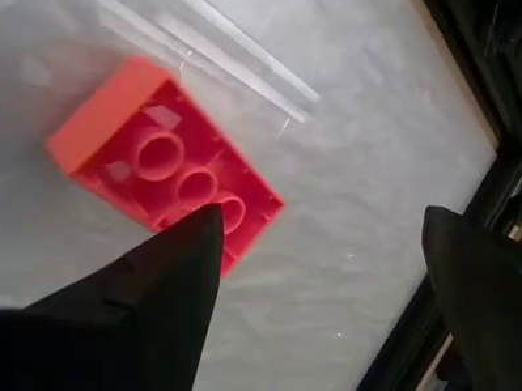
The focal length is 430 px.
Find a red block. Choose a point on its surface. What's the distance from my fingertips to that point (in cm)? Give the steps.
Where the fingertips would meet: pixel (325, 228), depth ≈ 10.9 cm
Red block: pixel (140, 147), depth ≈ 9.9 cm
Forward = object depth - fingertip depth = 9.9 - 10.9 = -1.0 cm
Right of the fingertips ≈ -4.4 cm
Down from the fingertips ≈ -2.1 cm
Total distance = √(forward² + right² + down²) = √((-1.0)² + (-4.4)² + (-2.1)²) = 5.0 cm
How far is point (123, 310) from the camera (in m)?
0.057
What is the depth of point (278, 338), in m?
0.213
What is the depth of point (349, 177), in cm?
20.0
